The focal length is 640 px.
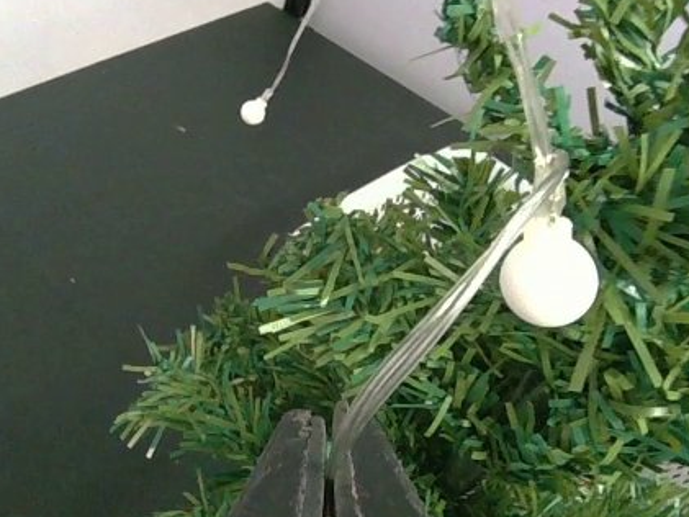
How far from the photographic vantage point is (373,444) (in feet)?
0.262

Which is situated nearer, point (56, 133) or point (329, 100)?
point (56, 133)

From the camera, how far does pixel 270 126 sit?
72.8cm

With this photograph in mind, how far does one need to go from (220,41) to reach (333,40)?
0.223m

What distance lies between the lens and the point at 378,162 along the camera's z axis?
73.9cm

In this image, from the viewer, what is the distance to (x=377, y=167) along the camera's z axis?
0.731 m

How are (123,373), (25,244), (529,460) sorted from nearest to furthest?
1. (529,460)
2. (123,373)
3. (25,244)

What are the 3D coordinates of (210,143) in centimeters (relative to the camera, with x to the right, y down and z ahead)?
(-14.4, -12.4, 68.0)

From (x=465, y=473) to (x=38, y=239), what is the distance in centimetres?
46.5

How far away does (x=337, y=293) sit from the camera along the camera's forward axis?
0.554 feet

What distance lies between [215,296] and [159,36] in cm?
40.2

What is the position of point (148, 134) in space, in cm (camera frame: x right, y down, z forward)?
(-20.6, -12.9, 66.1)

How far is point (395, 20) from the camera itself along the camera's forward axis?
89.8cm

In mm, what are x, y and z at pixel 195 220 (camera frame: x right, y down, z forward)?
(-141, -37, 602)

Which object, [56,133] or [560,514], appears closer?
[560,514]

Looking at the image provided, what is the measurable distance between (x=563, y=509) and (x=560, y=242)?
0.363 ft

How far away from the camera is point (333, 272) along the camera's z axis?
0.170 metres

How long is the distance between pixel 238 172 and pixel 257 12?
1.133 feet

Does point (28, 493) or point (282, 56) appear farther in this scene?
point (282, 56)

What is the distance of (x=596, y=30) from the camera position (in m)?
0.135

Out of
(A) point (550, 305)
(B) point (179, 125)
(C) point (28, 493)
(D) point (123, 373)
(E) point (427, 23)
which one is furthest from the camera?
(E) point (427, 23)

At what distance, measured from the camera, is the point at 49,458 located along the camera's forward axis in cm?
42.9

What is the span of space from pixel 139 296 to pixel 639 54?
0.468 meters
